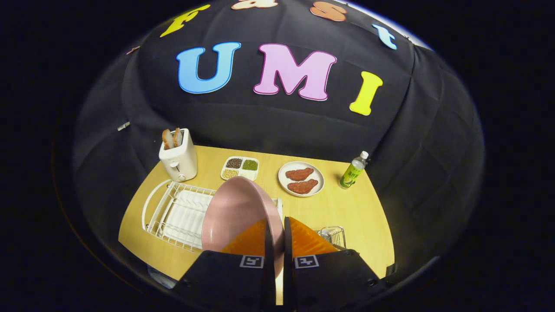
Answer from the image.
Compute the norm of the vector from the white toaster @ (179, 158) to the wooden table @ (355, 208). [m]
0.715 m

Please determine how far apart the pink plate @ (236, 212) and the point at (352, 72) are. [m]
0.782 m

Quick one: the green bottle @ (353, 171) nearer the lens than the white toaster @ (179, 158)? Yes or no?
no

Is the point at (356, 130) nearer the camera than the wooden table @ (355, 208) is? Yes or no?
no

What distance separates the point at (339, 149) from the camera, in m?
0.848 m

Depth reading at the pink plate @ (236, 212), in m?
0.206 m

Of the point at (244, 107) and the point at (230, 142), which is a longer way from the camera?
the point at (230, 142)

